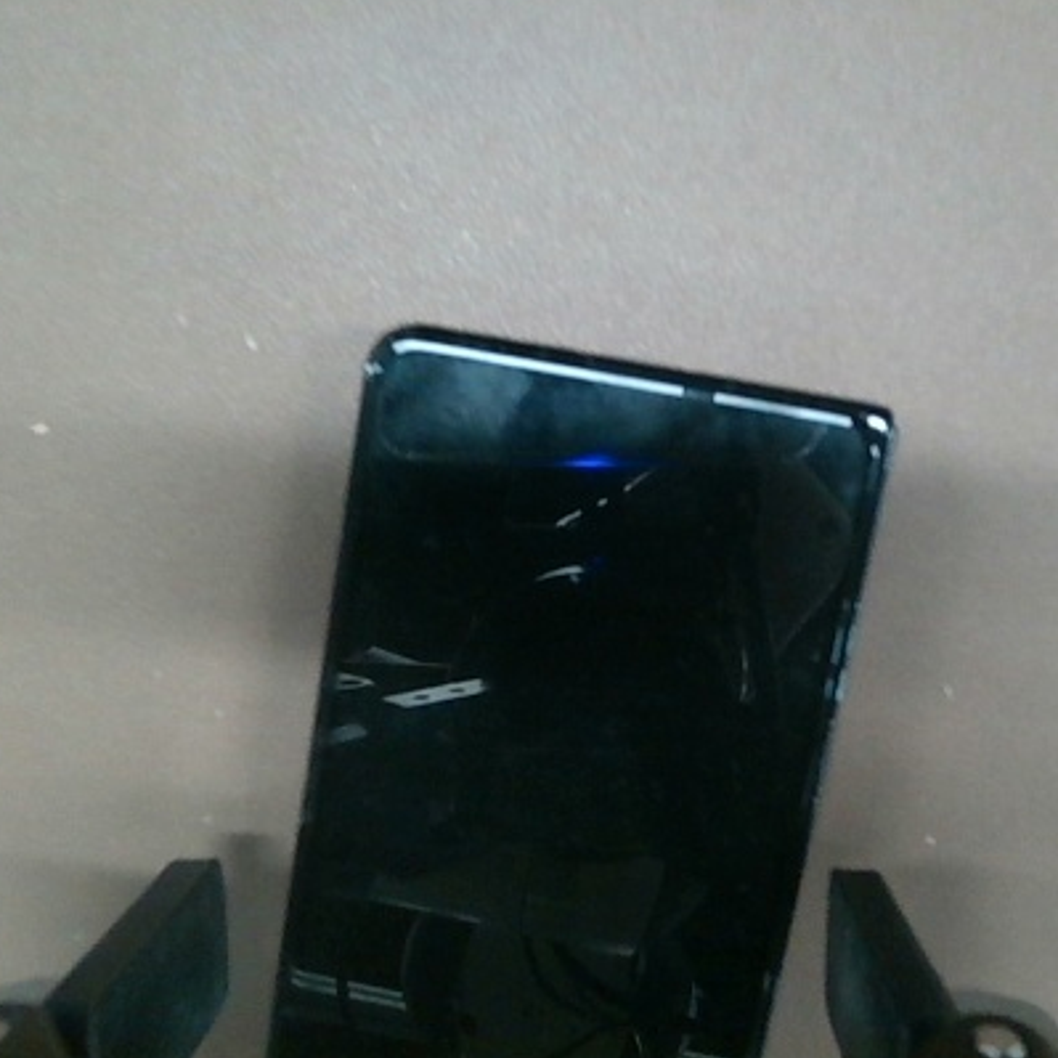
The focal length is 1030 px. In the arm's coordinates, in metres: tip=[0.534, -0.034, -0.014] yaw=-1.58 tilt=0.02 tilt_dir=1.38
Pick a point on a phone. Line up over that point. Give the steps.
Phone: pixel (605, 560)
Going straight down, the gripper lands at: (535, 892)
Error right in the image ≈ 0.012 m
Error up in the image ≈ 0.056 m
Image right, in the arm's axes = (cos(yaw), sin(yaw)) = (cos(-1.58), sin(-1.58)) = (-0.009, -1.000)
Image up, in the arm's axes = (-sin(yaw), cos(yaw)) = (1.000, -0.009)
Move = error right * image right + error up * image up = 0.012 * (-0.009, -1.000) + 0.056 * (1.000, -0.009) = (0.056, -0.013) m
Goal = tip + move = (0.534, -0.034) + (0.056, -0.013) = (0.590, -0.047) m
Length of the move = sqrt(0.056^2 + (-0.013)^2) = 0.057 m
Lined up before moving (within 0.02 m)? 0.057 >= 0.02, so no
